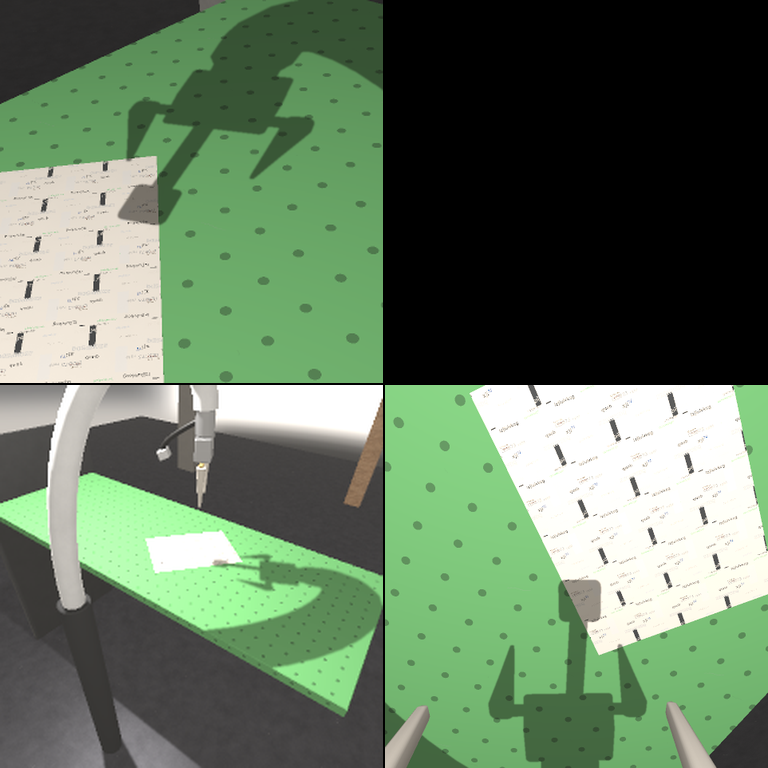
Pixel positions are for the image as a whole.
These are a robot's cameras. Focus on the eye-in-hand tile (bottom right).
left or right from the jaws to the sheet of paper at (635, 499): right
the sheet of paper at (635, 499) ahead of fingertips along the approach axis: 23 cm
